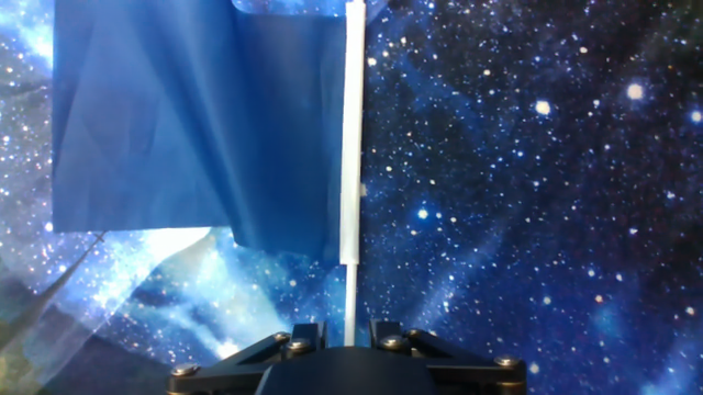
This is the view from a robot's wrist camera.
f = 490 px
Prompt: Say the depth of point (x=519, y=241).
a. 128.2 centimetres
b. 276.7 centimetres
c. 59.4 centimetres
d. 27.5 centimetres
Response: d

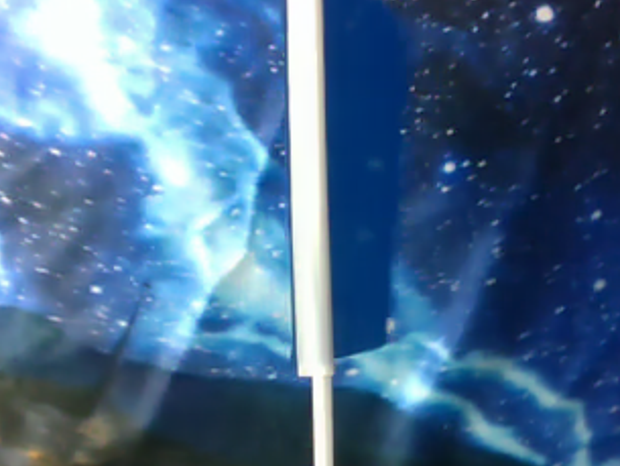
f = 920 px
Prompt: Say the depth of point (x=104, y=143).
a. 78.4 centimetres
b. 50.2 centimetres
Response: b

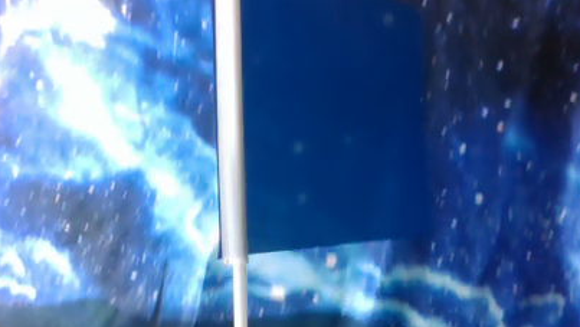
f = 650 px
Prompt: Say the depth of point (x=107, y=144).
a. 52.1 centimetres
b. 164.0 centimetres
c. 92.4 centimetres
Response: a

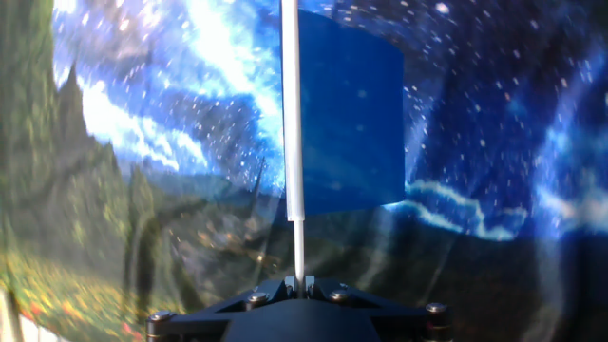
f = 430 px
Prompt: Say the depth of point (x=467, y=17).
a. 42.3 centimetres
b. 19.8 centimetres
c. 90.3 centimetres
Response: a

